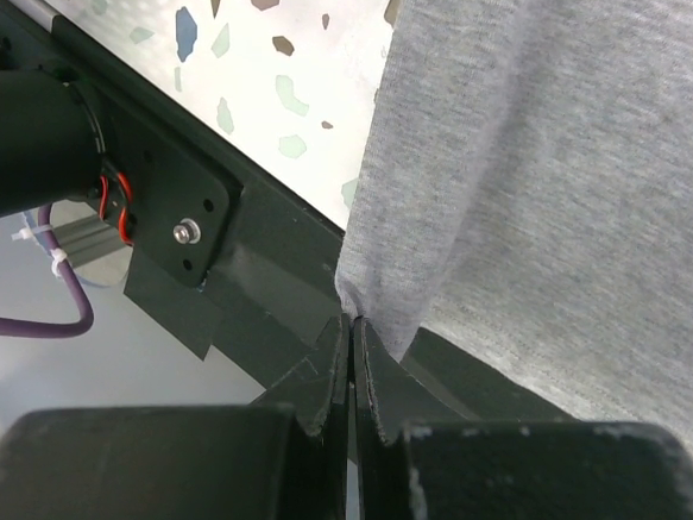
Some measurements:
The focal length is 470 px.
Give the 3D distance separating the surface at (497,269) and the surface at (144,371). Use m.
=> about 0.250 metres
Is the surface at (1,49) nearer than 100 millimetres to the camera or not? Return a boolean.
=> false
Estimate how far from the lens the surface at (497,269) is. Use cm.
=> about 18.1 centimetres
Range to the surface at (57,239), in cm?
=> about 30.6 centimetres
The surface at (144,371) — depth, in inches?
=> about 12.5 inches
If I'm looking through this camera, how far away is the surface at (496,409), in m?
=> about 0.203 metres
